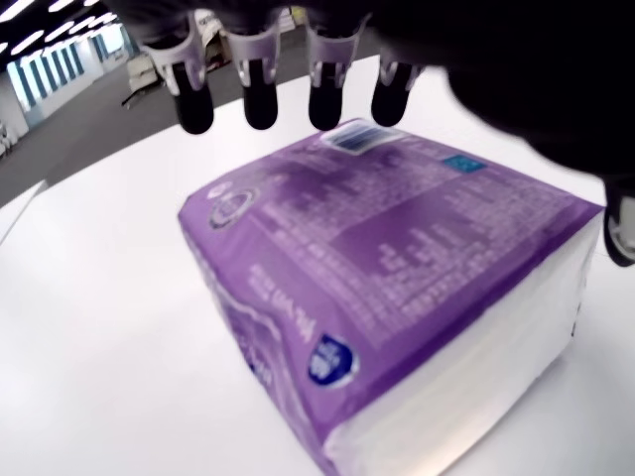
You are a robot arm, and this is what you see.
distance from the spot at pixel 229,163 to the round blue-white logo badge located at 331,360? Round it. Write numbers in words.
=> thirty-four centimetres
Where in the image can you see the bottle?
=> bottle not visible
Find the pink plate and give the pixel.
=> can't see any pink plate
For this image, determine the depth of the purple tissue pack located at 397,289. Round it. Write numbers in words.
=> nine centimetres
